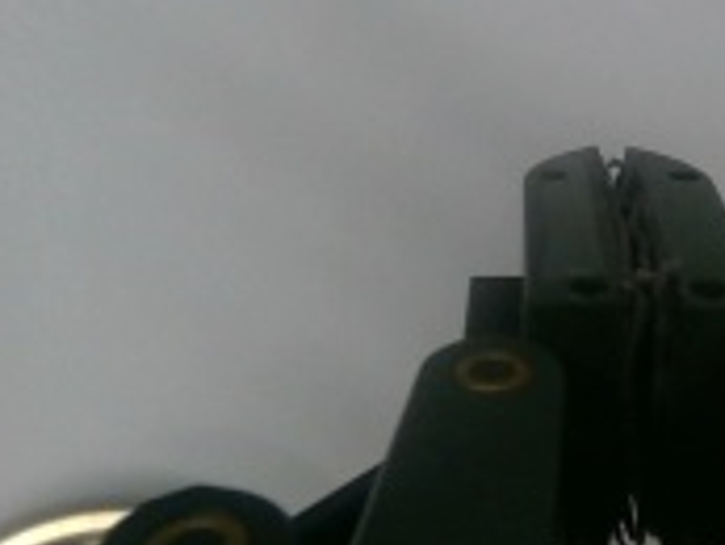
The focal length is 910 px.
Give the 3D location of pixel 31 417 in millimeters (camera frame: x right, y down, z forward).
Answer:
(-55, 24, 168)

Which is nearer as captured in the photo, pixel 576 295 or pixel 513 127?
pixel 576 295

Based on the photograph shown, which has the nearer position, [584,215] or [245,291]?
[584,215]

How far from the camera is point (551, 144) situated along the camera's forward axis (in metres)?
0.17

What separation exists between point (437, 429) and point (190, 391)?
0.10 m

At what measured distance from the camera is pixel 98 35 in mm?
189

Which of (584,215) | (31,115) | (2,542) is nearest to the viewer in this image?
(584,215)

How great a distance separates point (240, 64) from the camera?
0.18 metres

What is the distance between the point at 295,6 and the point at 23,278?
0.07m

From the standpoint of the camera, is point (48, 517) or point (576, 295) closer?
point (576, 295)

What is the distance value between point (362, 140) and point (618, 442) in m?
0.10

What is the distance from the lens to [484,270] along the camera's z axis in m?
0.17

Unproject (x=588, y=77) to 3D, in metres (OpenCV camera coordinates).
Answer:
(0.045, -0.039, 0.176)

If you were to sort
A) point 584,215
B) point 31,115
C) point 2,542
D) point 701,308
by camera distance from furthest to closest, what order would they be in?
1. point 31,115
2. point 2,542
3. point 584,215
4. point 701,308

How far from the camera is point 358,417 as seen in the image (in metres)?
0.16

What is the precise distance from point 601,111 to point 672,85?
0.02m

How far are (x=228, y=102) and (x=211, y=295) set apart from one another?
3.9 centimetres

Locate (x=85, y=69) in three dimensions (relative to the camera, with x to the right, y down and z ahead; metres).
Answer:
(-0.053, -0.040, 0.187)

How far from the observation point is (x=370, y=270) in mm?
169

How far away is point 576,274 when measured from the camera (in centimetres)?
8.5

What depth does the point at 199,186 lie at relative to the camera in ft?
0.58

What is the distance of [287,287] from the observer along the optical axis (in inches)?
6.69
